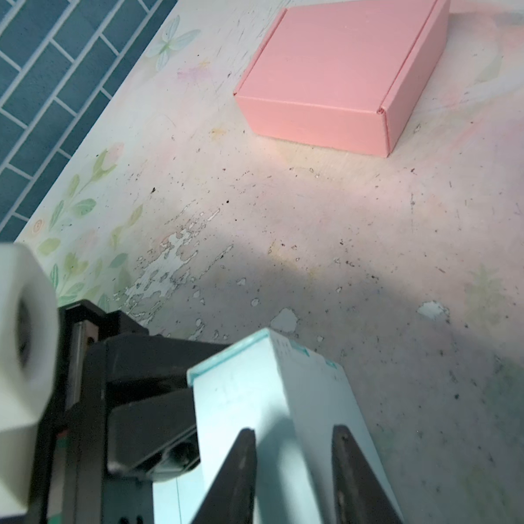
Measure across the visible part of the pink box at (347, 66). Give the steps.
Actual span ≈ 15.6 cm
Endpoints: (257, 50), (427, 80)
Span in the image = √((427 - 257)² + (80 - 50)²) = 173 px
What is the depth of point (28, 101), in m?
0.461
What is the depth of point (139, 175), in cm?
37.8
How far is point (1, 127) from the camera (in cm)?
44.9
